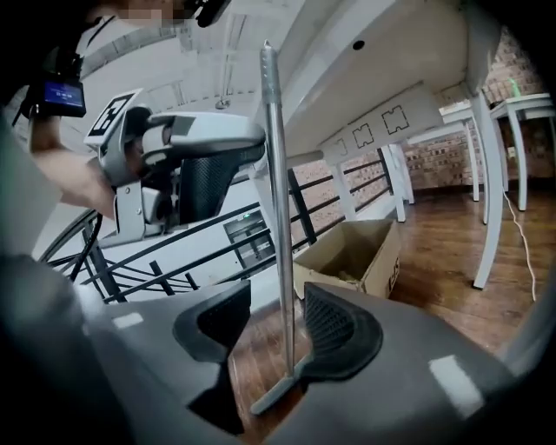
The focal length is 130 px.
[INFO] which nearer the spot at pixel <321, 266> or the spot at pixel <367, 121>: spot at pixel <367, 121>
[INFO] the spot at pixel <261, 336> distance from viewpoint (feet): 1.6
[INFO] depth margin the spot at pixel <260, 225> over the spot at pixel <202, 251> (feet): 4.5
